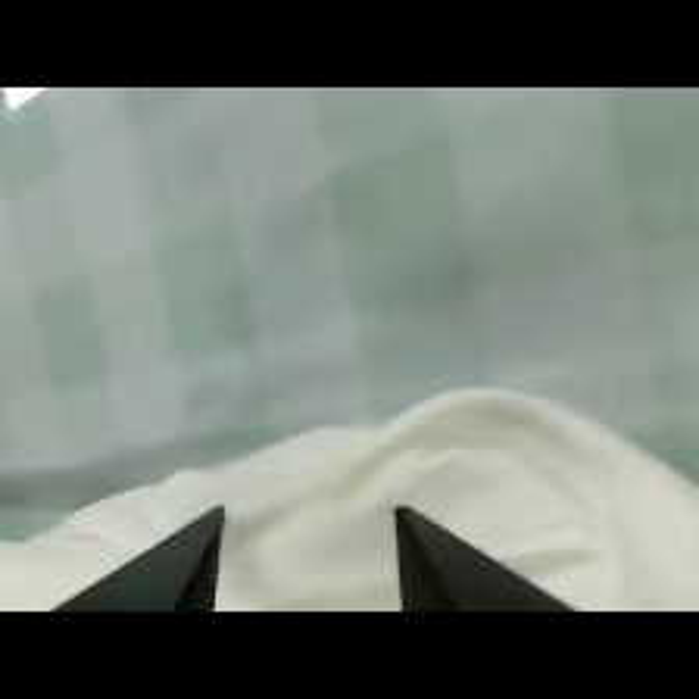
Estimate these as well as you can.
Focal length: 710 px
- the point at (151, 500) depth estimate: 290 millimetres
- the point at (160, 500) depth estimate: 287 millimetres
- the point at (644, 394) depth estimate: 178 millimetres
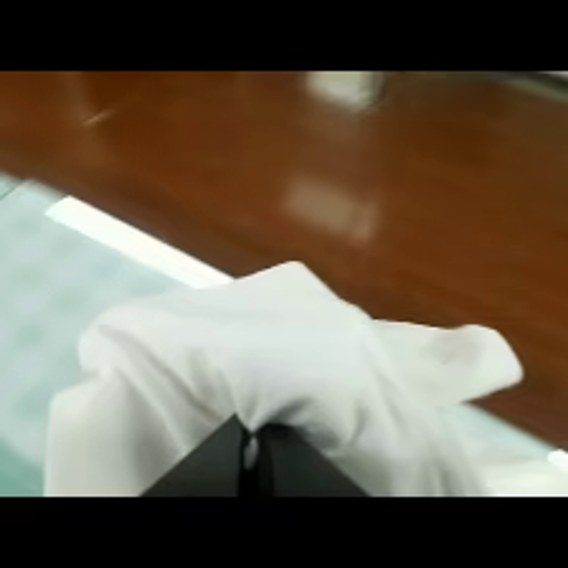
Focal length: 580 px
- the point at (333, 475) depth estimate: 144 millimetres
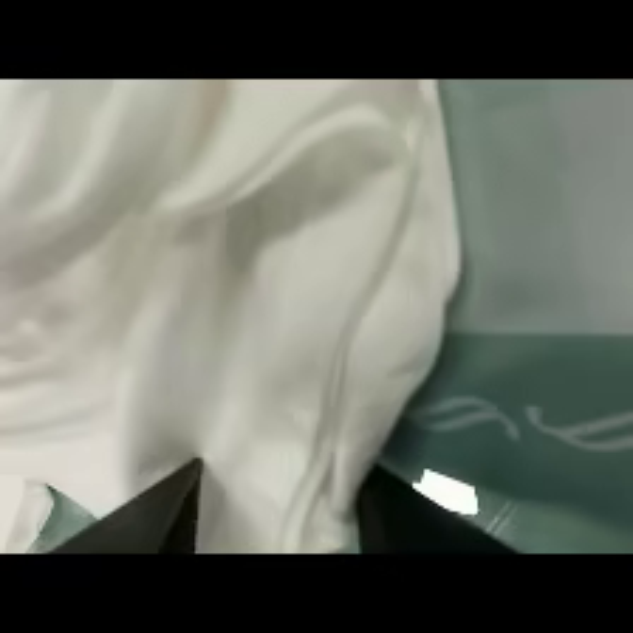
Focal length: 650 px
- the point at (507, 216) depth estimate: 123 millimetres
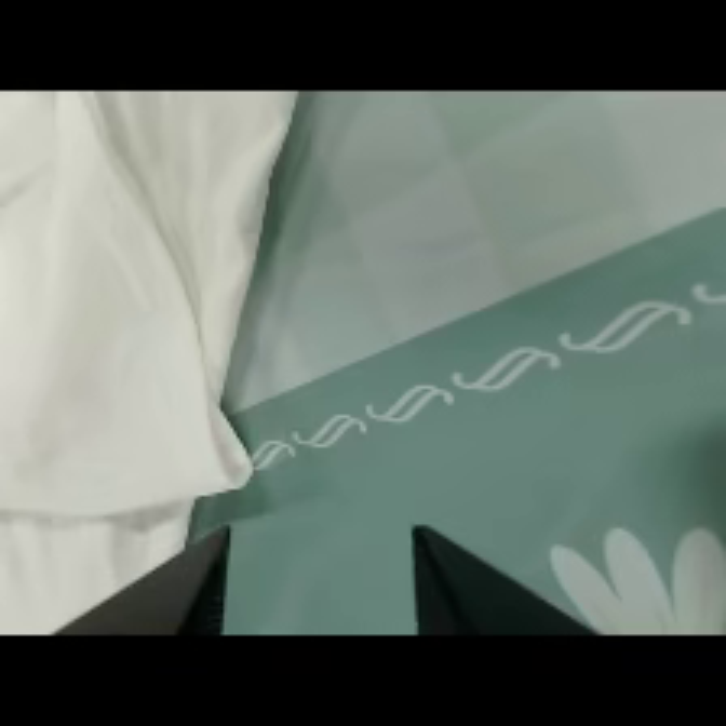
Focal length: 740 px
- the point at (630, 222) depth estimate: 197 millimetres
